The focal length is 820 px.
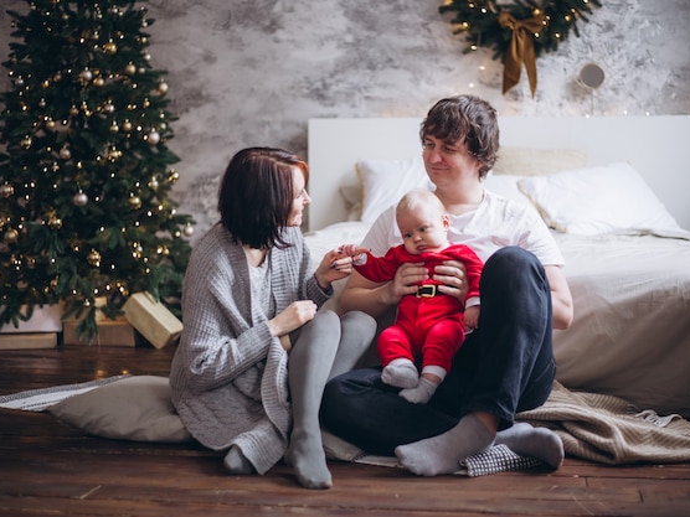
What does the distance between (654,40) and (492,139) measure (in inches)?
101

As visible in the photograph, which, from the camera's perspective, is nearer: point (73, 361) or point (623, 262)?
point (623, 262)

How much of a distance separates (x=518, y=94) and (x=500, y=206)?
7.73ft

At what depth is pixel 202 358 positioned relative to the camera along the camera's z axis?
6.51 feet

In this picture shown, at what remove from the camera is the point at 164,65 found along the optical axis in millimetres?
4606

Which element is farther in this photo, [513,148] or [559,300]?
[513,148]

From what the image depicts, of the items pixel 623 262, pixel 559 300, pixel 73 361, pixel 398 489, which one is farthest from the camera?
pixel 73 361

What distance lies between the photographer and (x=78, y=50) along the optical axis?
3.74 meters

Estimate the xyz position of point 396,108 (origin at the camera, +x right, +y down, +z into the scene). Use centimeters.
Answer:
(28, -82, 446)

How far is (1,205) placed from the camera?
372 centimetres

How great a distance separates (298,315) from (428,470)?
50 centimetres

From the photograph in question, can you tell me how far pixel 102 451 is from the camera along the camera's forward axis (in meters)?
2.06

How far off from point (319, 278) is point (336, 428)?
420mm

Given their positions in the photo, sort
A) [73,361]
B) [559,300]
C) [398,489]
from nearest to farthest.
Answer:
[398,489]
[559,300]
[73,361]

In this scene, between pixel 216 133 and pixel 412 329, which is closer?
pixel 412 329

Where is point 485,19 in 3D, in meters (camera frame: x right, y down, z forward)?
(0.74, -1.25, 4.27)

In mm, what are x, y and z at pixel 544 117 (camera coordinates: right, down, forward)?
(1047, -744, 4288)

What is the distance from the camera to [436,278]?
2.01 metres

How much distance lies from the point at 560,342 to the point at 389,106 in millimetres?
2364

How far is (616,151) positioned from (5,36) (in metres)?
3.42

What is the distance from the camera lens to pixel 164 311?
3.89m

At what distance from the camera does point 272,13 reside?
14.8 feet

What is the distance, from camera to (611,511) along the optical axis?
1608 millimetres
